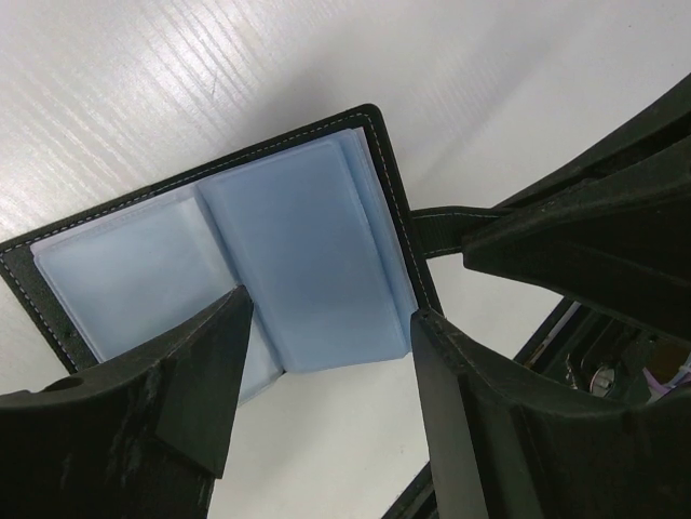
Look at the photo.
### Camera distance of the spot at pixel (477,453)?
Approximately 7.7 centimetres.

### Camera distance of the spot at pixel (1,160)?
Approximately 14.4 centimetres.

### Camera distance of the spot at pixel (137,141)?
Approximately 16.1 centimetres.

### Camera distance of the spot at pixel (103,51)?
Approximately 15.2 centimetres.

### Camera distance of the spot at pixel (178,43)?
Approximately 16.2 centimetres.

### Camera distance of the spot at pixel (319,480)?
Approximately 22.7 centimetres.

